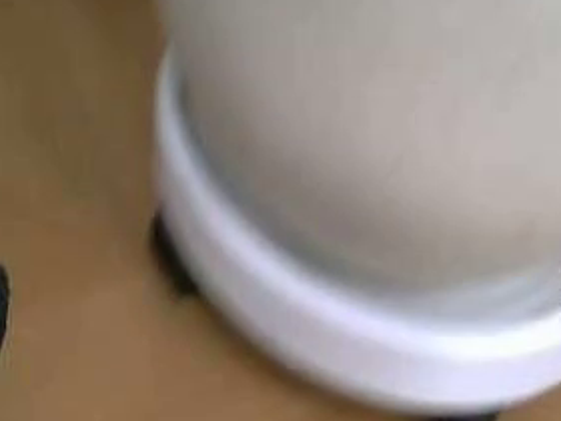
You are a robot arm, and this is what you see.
Query: How far into the scene is the spot at pixel column 49, row 219, counting from the camera? A rough figure will do.
Result: 22 in
Query: How far into the scene is the spot at pixel column 335, row 199, counting from the camera? A rough figure will do.
Result: 14 in
Query: How far into the scene is the spot at pixel column 457, row 335, counting from the camera? A rough figure will do.
Result: 16 in
